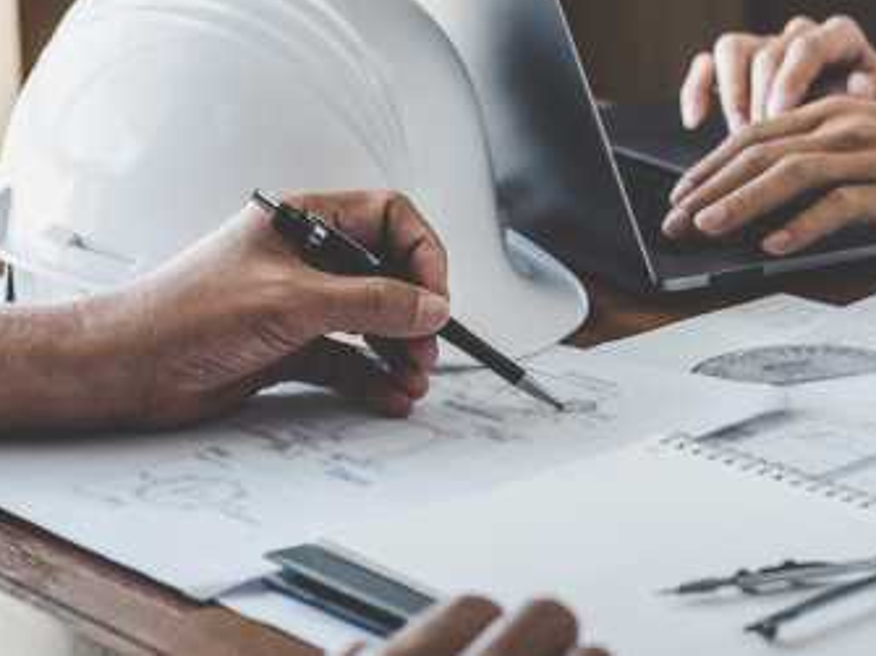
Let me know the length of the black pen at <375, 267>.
around 14 cm
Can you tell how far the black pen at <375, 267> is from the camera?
around 71 cm
